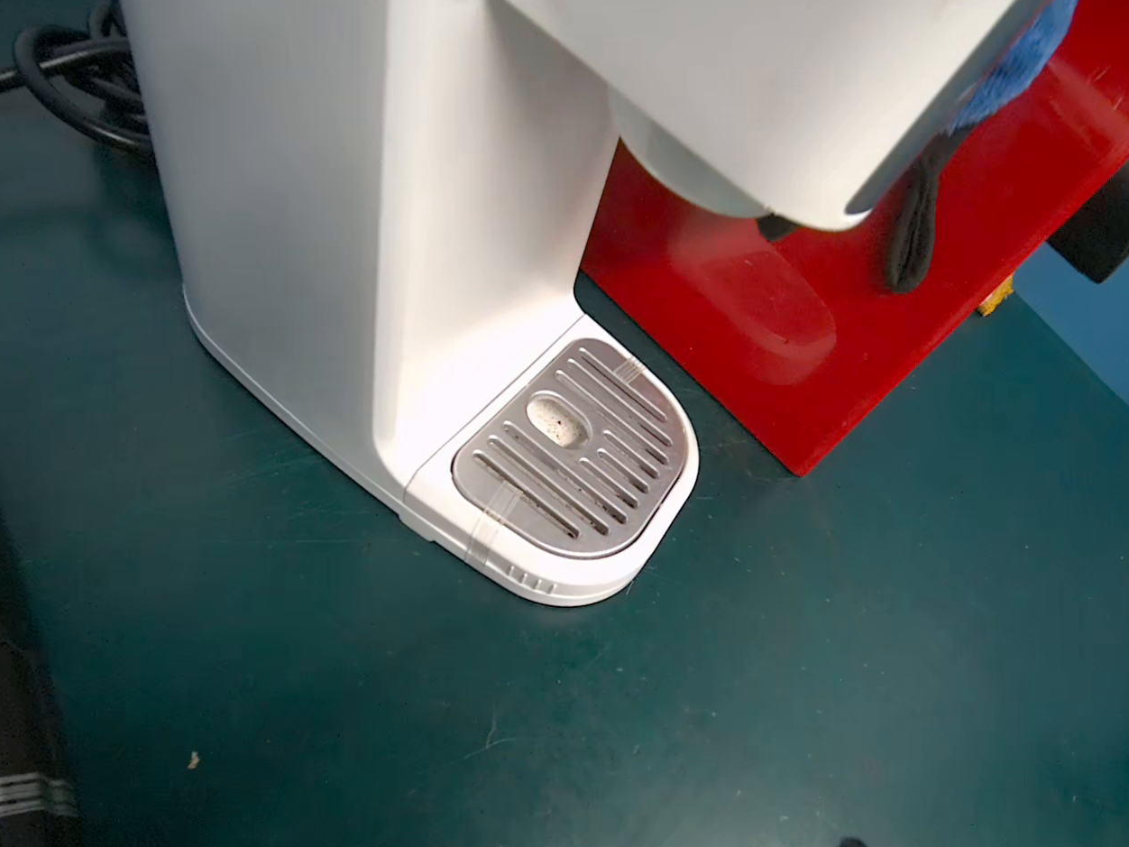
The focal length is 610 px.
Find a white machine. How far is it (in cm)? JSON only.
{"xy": [399, 82], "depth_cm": 11.9}
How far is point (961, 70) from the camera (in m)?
0.102
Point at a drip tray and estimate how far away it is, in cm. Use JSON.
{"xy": [573, 465], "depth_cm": 22.5}
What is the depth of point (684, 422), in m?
0.255
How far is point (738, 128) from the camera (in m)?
0.107
